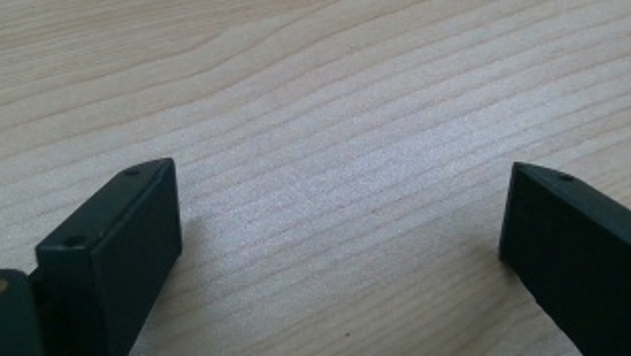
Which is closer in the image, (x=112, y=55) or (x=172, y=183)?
(x=172, y=183)

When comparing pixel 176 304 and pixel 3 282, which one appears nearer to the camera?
pixel 3 282

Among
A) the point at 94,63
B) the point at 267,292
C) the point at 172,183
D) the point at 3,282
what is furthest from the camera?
the point at 94,63

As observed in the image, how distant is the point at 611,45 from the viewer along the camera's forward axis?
0.144 m

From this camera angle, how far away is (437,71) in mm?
136

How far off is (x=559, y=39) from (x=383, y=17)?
0.058 metres

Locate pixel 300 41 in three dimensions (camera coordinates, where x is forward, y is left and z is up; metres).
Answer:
(0.138, 0.005, 0.044)

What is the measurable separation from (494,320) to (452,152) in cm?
4.5

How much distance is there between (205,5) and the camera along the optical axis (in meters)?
0.143

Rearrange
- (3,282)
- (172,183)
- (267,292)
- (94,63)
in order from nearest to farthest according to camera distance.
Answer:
(3,282)
(172,183)
(267,292)
(94,63)

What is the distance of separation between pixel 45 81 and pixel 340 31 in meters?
0.092

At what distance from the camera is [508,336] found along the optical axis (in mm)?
105

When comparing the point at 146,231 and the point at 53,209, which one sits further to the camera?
the point at 53,209

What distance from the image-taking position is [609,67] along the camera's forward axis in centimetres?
14.0

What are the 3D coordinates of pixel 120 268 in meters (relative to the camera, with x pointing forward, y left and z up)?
(0.064, 0.029, -0.013)

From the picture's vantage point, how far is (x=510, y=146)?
126 mm

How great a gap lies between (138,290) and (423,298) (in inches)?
2.64

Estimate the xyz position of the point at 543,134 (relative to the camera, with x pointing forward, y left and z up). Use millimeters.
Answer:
(128, -65, 13)

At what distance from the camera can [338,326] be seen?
0.340 ft

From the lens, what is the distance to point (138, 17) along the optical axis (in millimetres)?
139

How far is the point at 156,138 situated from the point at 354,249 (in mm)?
62

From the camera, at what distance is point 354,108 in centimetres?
12.9
